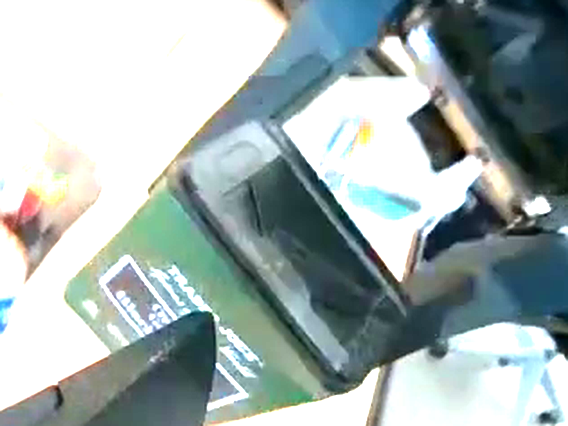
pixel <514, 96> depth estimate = 14 centimetres
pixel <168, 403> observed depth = 9 centimetres
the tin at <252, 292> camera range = 12 centimetres
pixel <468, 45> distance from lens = 15 centimetres
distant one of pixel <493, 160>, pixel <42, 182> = pixel <42, 182>
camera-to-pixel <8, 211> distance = 31 centimetres
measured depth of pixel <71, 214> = 35 centimetres
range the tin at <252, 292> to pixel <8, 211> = 23 centimetres
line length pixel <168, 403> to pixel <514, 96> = 11 centimetres
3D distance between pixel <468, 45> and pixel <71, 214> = 27 centimetres
